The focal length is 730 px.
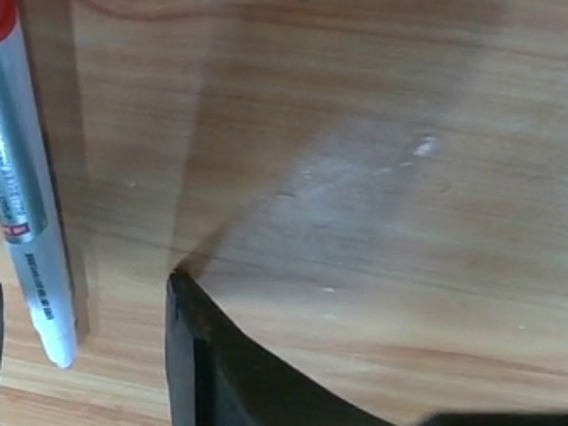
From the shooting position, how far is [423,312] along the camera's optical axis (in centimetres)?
14.7

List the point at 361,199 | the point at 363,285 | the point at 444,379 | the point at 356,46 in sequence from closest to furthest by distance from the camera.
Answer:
the point at 356,46, the point at 361,199, the point at 363,285, the point at 444,379

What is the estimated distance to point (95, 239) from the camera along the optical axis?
13.7cm

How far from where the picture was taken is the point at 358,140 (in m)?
0.105

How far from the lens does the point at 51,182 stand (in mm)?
121

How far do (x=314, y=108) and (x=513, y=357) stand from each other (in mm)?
84

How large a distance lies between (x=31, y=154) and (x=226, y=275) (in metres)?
0.051

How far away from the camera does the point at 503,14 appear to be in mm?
84

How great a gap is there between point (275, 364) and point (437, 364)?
76mm

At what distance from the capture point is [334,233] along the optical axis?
0.126m

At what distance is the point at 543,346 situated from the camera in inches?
6.01

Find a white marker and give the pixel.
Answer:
(4, 157)

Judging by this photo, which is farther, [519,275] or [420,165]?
[519,275]

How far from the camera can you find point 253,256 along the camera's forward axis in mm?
136

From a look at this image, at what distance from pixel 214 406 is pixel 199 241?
0.166 feet

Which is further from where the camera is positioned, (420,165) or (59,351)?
(59,351)

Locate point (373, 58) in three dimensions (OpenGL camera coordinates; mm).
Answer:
(10, 19, -91)

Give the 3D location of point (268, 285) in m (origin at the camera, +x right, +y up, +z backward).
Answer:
(-0.004, -0.014, -0.146)
